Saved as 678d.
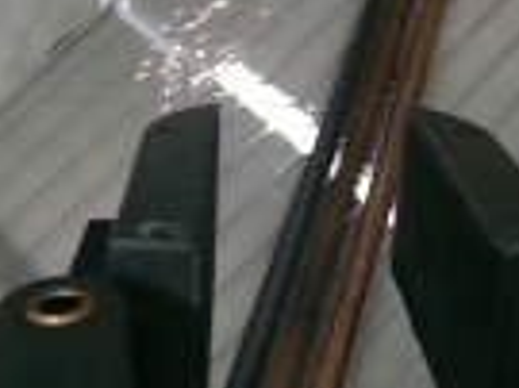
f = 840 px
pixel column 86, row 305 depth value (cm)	7
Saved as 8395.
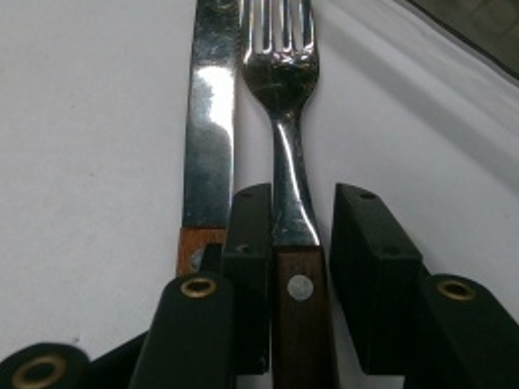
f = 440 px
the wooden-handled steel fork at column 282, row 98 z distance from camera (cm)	13
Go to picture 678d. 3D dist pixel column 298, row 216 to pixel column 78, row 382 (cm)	14
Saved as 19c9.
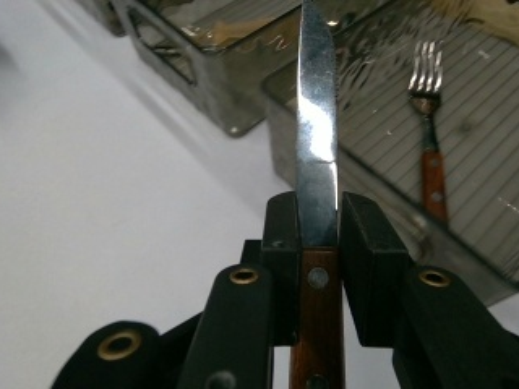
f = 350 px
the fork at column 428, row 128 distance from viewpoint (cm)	25
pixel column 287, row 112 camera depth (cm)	18
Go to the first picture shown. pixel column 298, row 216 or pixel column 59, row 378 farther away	pixel column 298, row 216
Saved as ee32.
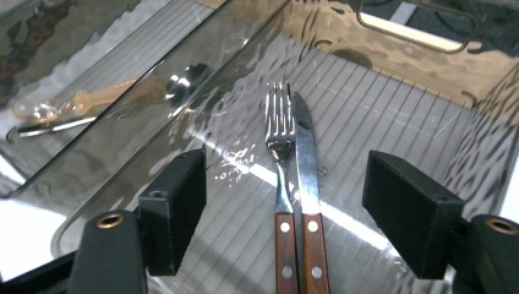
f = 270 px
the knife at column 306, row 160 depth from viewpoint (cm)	20
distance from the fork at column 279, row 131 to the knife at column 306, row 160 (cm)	3
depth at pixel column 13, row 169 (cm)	23
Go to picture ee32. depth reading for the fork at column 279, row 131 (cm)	22
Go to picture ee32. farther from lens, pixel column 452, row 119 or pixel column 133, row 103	pixel column 452, row 119
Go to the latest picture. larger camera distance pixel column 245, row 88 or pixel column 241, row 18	pixel column 245, row 88
